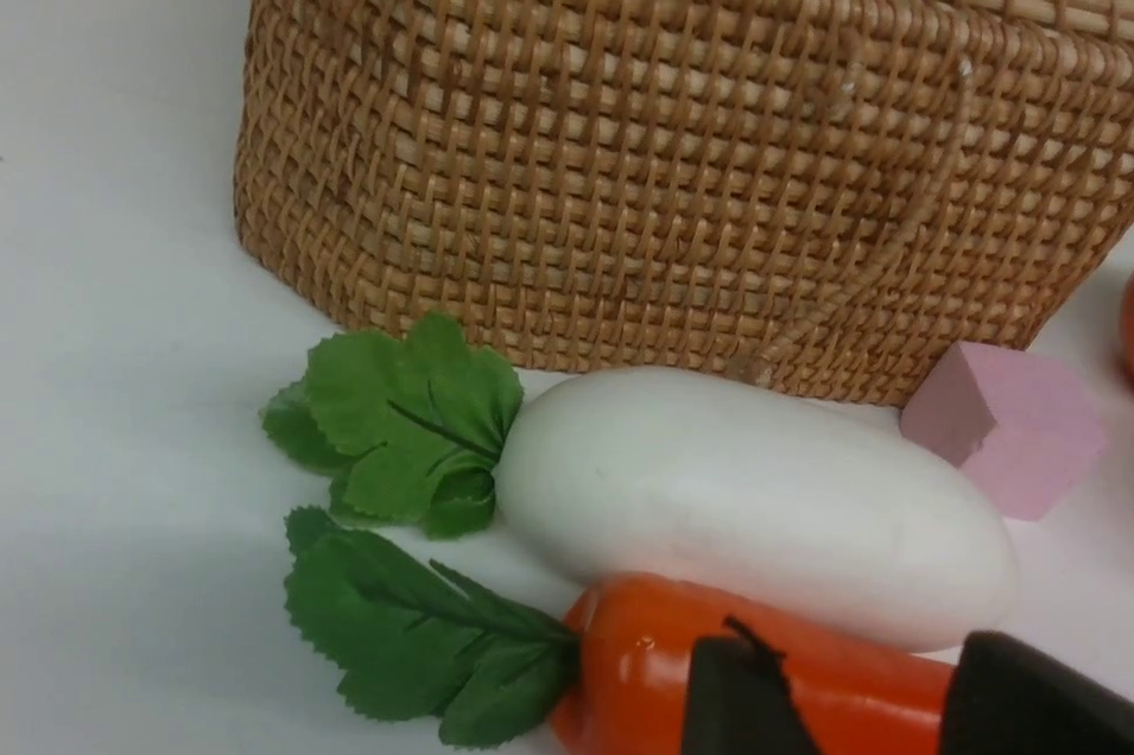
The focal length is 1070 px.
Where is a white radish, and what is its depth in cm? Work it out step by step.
Position in the image: (685, 476)
Opposite edges: (504, 449), (1014, 555)
Size in the image = sqrt((1014 - 504)^2 + (555 - 449)^2) = 521 px
Real size ≈ 12.1 cm
Distance = focal length * real size / size in the image = 1070 * 12.1 / 521 = 24.9 cm
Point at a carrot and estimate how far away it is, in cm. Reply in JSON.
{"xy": [869, 690], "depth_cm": 22.2}
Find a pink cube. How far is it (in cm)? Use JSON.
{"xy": [1001, 413], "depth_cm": 29.5}
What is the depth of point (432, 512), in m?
0.251
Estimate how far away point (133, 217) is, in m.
0.324
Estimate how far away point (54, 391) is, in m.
0.271
